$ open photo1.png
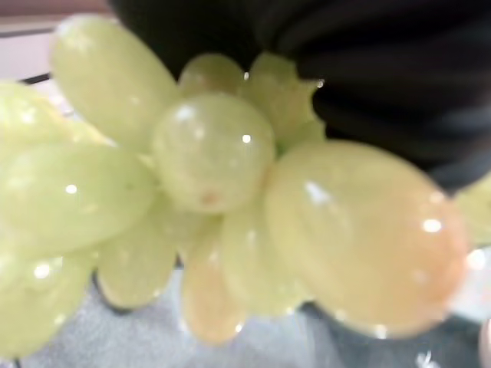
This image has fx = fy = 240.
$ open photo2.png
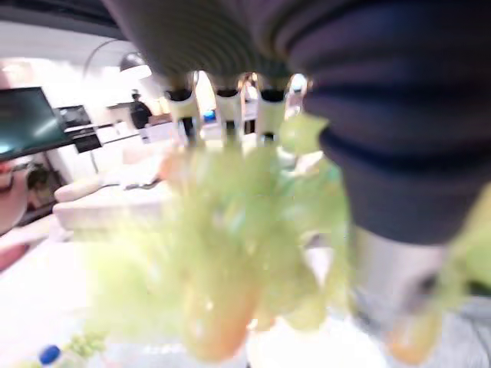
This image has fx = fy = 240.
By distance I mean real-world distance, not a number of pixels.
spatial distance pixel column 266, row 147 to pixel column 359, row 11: 71 millimeters
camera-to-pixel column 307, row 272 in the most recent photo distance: 119 millimeters
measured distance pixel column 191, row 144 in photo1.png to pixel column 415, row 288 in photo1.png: 67 millimeters
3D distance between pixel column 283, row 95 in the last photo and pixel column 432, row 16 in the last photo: 89 millimeters
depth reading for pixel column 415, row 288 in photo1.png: 58 millimeters
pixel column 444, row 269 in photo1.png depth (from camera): 54 millimeters
